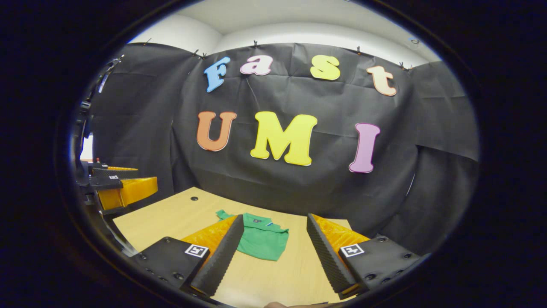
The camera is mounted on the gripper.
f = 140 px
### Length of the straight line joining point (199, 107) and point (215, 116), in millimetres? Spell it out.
two hundred nine millimetres

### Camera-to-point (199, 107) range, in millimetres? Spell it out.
eight hundred seventy-seven millimetres

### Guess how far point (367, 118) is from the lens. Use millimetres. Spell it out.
six hundred fifty-one millimetres

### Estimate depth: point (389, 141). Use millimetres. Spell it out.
six hundred six millimetres

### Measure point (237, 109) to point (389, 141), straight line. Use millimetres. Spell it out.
nine hundred eighty-two millimetres

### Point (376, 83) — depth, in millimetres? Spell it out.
six hundred nineteen millimetres

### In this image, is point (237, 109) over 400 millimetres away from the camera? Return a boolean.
true

